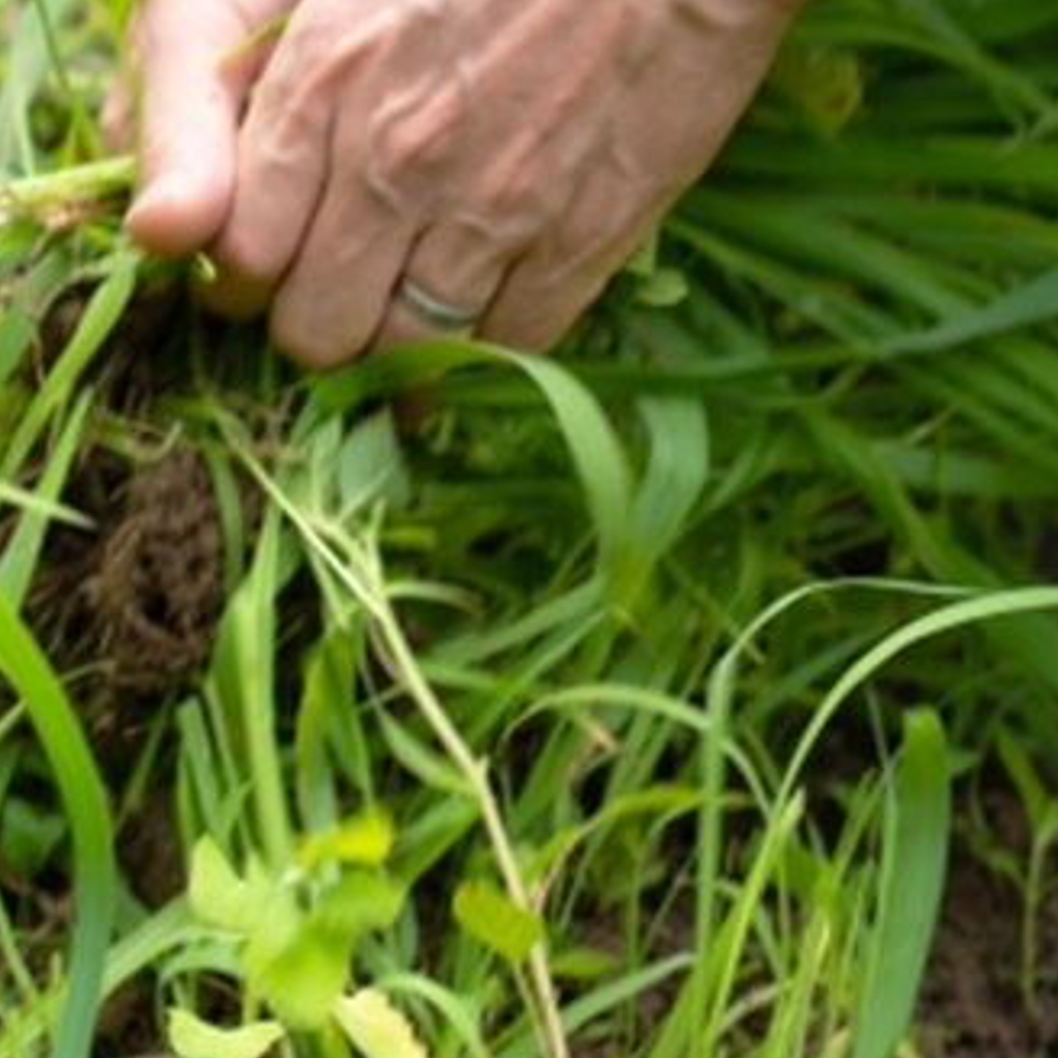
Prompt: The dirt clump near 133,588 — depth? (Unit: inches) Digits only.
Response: 31.9

